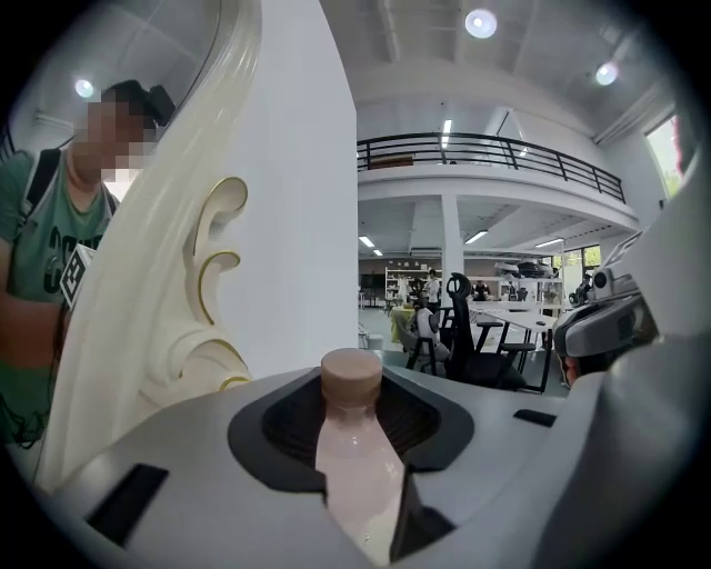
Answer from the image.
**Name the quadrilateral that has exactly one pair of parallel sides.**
A trapezoid (or trapezium)

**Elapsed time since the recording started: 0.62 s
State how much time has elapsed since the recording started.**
0.62 s

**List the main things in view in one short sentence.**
There is a bottle, a grey gripper, an ornate cream frame, a person, office chairs, desks, shelves, a railing and ceiling lights.

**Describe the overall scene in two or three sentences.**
A fisheye view shows a grey gripper in the foreground around a pale pink bottle, beside a cream-coloured ornate frame with gold trim. Behind it is a bright, high-ceilinged room with desks, chairs and shelves beneath a railed upper level. A person in a green shirt stands at the left, and other people are farther back.

**the depth at the surface at [412, 345] in m?**
1.31 meters.

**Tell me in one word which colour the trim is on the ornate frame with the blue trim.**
Gold

